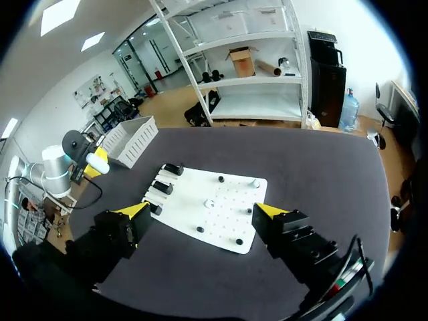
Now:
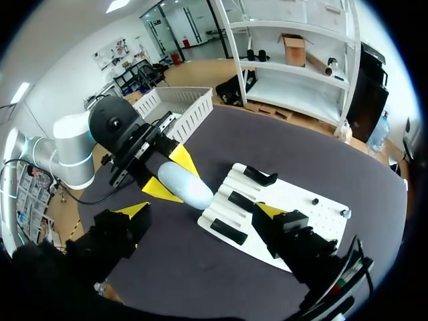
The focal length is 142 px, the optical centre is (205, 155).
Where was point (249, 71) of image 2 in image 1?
[212, 92]
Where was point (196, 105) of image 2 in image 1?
[141, 131]
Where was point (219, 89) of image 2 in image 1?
[186, 115]
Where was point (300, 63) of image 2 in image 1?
[250, 72]
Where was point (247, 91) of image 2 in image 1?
[211, 112]
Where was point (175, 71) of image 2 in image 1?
[149, 104]
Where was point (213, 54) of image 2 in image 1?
[183, 82]
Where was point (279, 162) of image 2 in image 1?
[196, 158]
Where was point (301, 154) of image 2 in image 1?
[215, 148]
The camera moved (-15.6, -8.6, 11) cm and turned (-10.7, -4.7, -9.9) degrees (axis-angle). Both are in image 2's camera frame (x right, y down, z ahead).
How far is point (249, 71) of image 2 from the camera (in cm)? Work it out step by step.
In image 1: (212, 92)
Lens distortion: too large to triangulate
Depth by eye ~ 159.9 cm
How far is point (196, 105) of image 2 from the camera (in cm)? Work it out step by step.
In image 1: (141, 131)
Lens distortion: too large to triangulate
Depth by eye ~ 38.8 cm
